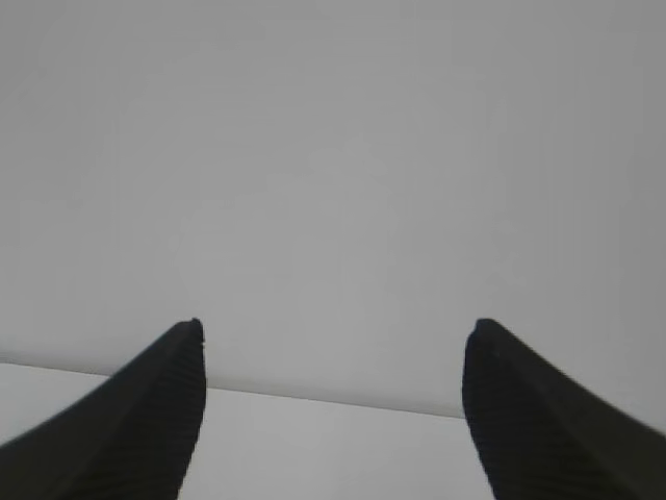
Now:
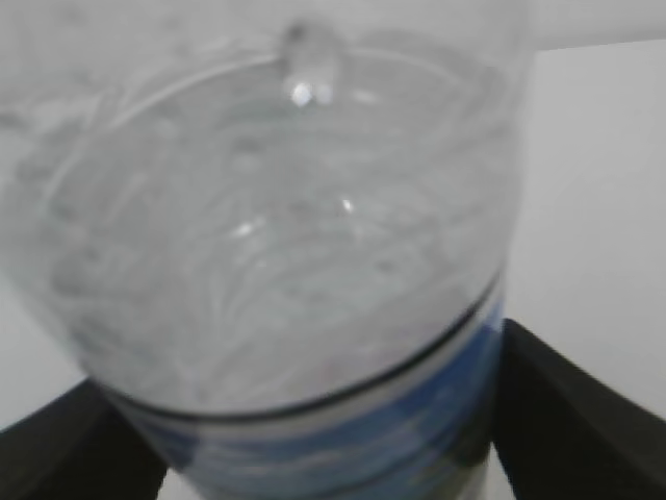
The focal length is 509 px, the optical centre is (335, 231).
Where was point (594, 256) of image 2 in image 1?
out of view
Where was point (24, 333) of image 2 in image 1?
out of view
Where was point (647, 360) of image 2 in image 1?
out of view
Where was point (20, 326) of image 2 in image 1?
out of view
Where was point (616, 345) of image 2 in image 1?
out of view
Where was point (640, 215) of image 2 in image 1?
out of view
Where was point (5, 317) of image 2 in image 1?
out of view
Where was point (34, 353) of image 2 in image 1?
out of view
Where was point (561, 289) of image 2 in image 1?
out of view
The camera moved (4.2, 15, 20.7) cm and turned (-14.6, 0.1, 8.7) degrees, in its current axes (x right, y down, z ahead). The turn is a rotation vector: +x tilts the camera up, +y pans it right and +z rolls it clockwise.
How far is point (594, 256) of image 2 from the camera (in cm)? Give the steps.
In image 1: out of view, so can't triangulate
Depth: about 20.9 cm
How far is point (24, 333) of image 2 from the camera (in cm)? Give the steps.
In image 1: out of view, so can't triangulate
Depth: about 22.8 cm
